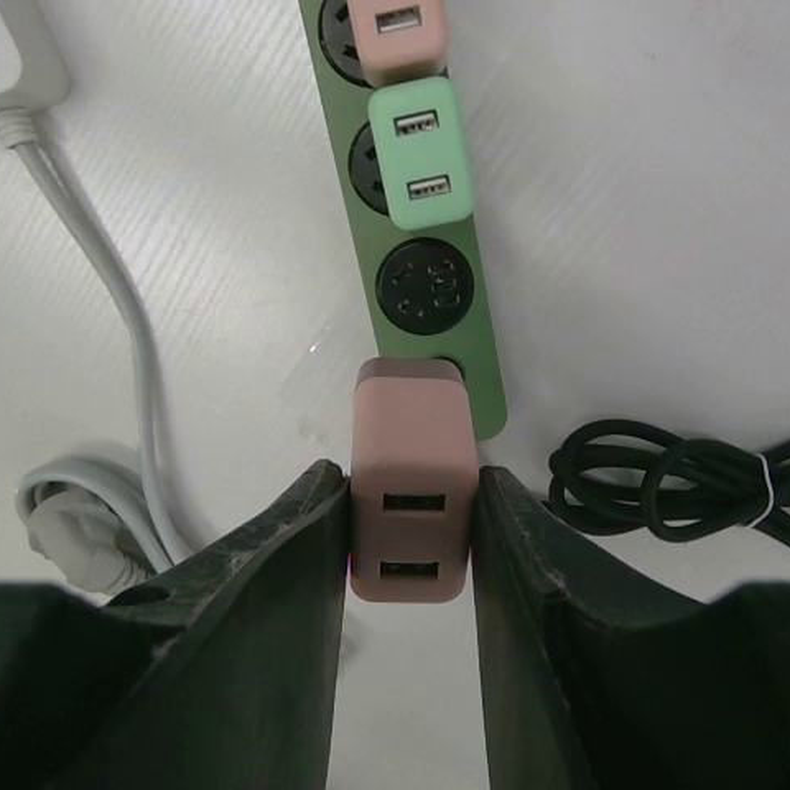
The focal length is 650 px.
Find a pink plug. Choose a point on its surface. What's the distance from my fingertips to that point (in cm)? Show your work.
Where the fingertips would meet: pixel (411, 470), depth ≈ 14.9 cm
Pink plug: pixel (413, 535), depth ≈ 12.8 cm
Ahead = object depth - fingertip depth = 12.8 - 14.9 = -2.1 cm
Right of the fingertips ≈ 0.1 cm
Down from the fingertips ≈ 1.0 cm
Total distance = sqrt(ahead^2 + right^2 + down^2) = sqrt((-2.1)^2 + 0.1^2 + 1.0^2) = 2.3 cm
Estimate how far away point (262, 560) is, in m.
0.083
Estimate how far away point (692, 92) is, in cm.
24.8
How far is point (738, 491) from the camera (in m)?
0.273
